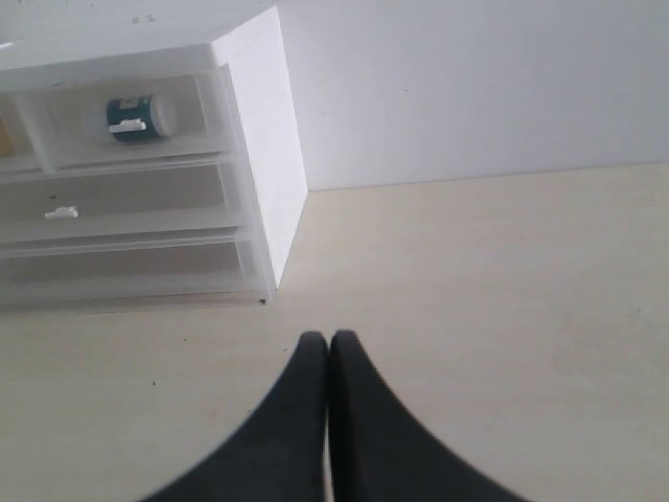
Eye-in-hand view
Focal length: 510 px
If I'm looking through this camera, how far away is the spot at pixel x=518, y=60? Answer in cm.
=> 60.8cm.
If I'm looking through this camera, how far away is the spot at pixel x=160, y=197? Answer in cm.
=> 47.2cm.
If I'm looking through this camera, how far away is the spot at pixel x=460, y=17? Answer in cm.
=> 59.0cm.
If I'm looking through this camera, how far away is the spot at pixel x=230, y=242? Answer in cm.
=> 47.6cm.
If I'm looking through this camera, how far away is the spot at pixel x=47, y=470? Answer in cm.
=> 35.5cm.
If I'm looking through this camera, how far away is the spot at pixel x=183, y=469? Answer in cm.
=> 34.1cm.
